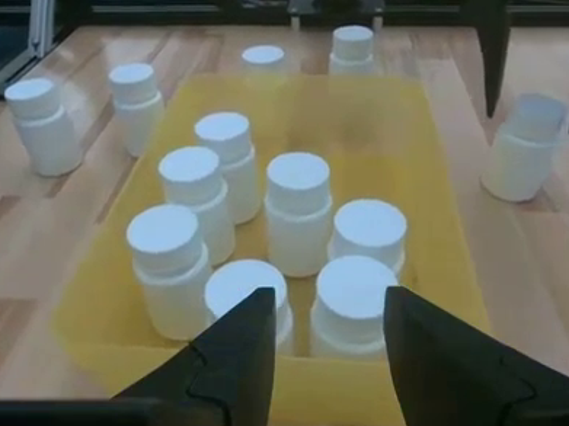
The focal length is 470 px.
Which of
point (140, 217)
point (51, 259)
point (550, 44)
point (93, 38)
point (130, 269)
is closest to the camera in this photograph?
point (140, 217)

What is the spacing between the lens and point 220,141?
0.30 meters

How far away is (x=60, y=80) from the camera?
21.11 inches

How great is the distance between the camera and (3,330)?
278 mm

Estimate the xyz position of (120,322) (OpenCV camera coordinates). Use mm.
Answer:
(-88, 58, 251)

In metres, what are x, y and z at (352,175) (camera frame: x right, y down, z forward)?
(0.055, -0.030, 0.380)

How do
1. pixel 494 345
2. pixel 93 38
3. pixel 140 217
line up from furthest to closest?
pixel 93 38 → pixel 140 217 → pixel 494 345

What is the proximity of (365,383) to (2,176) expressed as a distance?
355 mm

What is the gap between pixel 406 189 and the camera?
1.194ft

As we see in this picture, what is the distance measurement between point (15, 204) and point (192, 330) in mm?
204

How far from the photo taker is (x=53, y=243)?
1.094ft

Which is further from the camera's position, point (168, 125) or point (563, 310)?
point (168, 125)

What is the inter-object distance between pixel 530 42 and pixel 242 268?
1.760ft

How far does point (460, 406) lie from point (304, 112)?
1.117ft

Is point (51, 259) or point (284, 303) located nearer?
point (284, 303)

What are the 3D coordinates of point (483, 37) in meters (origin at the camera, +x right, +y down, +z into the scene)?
(0.130, -0.114, 0.309)

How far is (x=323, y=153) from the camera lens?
405 millimetres

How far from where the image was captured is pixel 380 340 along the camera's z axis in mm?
200

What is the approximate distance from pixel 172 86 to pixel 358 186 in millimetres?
257

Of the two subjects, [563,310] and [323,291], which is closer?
[323,291]

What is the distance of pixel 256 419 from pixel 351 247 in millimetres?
153

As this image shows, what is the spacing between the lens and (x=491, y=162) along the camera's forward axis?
35.1 cm

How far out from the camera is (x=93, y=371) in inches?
8.07
